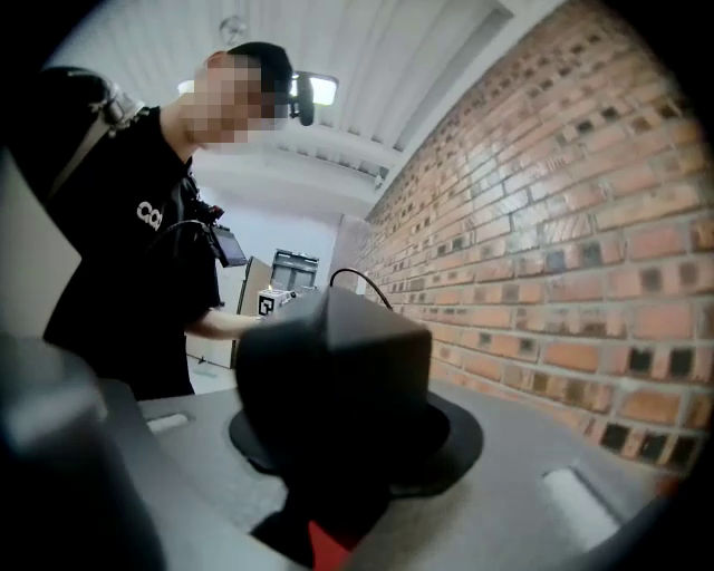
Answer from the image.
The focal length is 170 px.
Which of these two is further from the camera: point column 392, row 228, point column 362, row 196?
Farther: point column 362, row 196
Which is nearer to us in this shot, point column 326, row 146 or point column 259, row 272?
Point column 326, row 146.
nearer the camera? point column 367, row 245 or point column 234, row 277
Point column 367, row 245 is closer.
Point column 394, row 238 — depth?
Roughly 107 cm.
